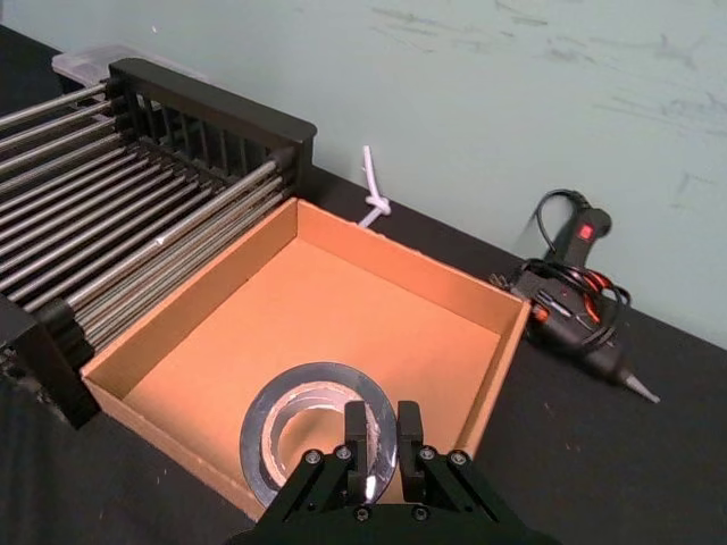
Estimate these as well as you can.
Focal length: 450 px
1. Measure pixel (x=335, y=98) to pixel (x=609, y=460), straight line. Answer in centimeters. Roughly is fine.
~36 centimeters
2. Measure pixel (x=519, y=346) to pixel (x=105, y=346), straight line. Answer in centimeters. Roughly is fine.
~28 centimeters
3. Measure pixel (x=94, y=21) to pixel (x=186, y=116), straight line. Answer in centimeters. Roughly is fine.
~28 centimeters
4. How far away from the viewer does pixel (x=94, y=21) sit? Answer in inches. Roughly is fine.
Close to 21 inches.
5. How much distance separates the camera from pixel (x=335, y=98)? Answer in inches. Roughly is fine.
It's 16 inches away.
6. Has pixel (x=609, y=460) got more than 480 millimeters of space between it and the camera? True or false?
False.
